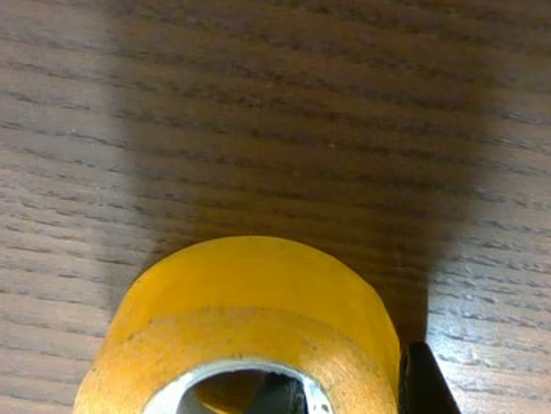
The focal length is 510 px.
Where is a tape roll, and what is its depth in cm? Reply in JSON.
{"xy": [248, 303], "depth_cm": 7.2}
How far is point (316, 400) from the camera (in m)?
0.08
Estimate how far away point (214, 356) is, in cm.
7.2
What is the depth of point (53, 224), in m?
0.08
